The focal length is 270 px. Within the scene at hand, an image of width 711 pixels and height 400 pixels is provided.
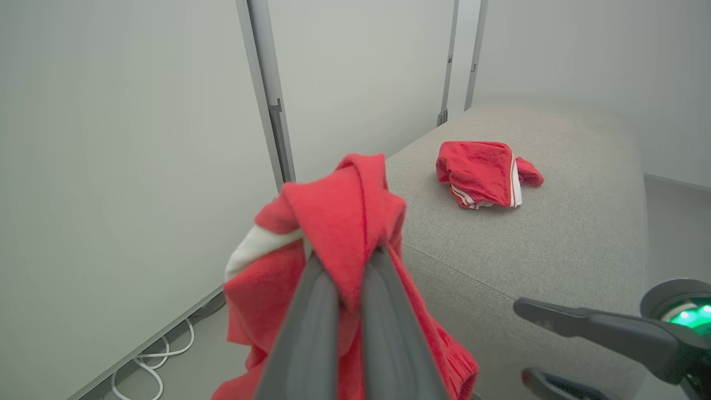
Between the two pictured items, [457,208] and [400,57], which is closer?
[457,208]

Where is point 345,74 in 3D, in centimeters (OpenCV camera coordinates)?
(-3.5, -37.2, 86.0)

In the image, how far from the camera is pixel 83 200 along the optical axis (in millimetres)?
443

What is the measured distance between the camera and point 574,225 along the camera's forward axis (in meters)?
0.433

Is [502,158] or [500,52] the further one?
[500,52]

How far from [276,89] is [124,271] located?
0.521 metres

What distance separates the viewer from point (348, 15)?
790mm

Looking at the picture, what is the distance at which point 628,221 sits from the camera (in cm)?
44.5

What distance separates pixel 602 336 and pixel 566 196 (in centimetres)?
46.2

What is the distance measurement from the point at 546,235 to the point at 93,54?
76.2cm

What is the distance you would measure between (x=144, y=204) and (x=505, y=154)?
0.683m

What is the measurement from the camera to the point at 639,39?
3.050 ft

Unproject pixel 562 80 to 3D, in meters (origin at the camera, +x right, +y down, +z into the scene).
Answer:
(0.896, -0.481, 1.156)

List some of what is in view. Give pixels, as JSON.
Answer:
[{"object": "held red garment", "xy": [333, 217]}]

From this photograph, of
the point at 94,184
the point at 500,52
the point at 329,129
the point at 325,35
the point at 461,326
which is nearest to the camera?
the point at 461,326

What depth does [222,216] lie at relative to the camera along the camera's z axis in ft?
2.201

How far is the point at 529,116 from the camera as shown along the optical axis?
87.5 cm

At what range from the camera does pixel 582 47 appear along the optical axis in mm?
1059
